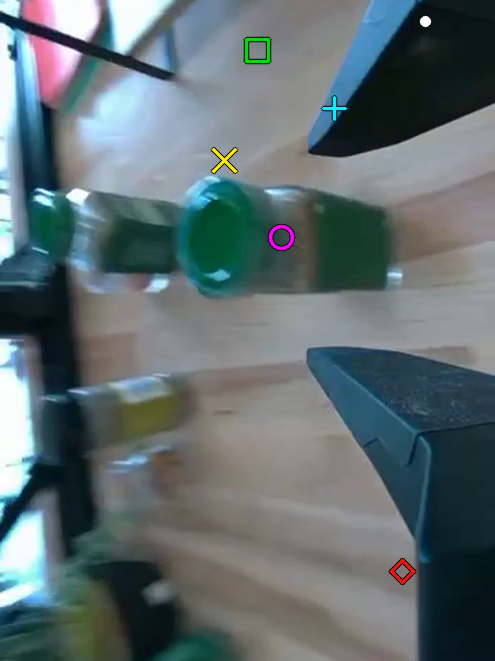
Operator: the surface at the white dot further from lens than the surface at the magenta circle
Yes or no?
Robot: No.
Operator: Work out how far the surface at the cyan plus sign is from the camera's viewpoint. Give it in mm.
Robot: 84mm.
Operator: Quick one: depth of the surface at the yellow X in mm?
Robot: 304mm.
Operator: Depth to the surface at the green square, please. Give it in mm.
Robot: 274mm.
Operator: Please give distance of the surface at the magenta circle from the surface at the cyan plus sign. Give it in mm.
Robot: 79mm.
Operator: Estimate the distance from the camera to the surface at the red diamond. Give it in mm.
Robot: 242mm.
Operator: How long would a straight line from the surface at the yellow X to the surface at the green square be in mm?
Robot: 73mm.
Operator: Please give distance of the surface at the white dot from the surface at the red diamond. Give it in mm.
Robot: 255mm.
